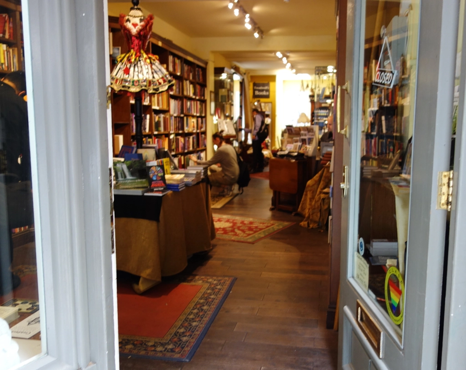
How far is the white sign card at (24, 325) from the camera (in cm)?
110.4
